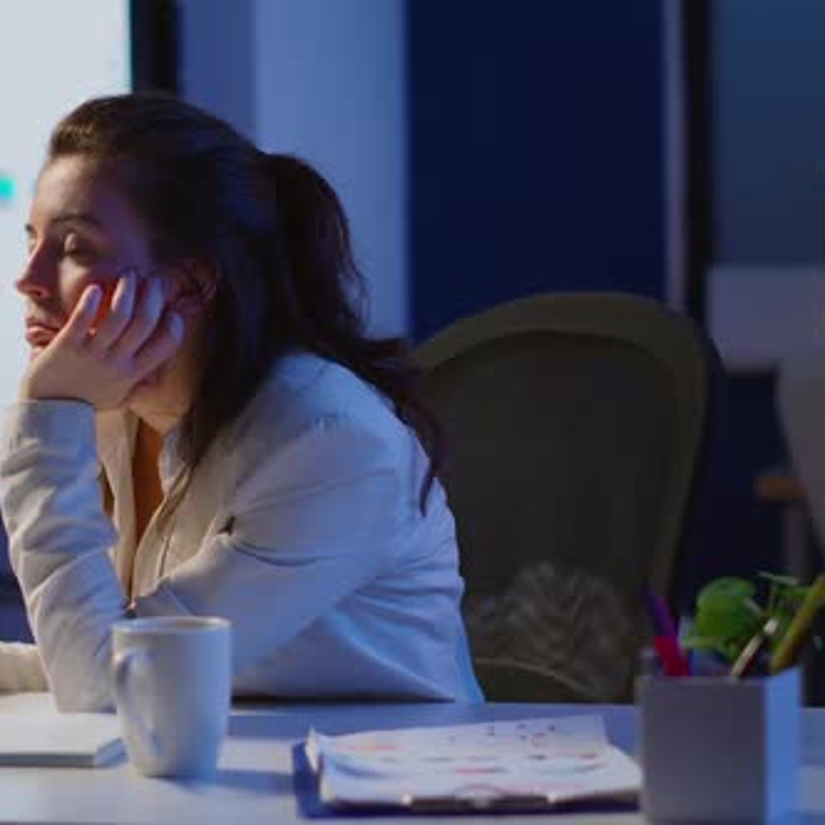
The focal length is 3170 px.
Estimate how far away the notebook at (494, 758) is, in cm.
227.1
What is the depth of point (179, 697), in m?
2.317
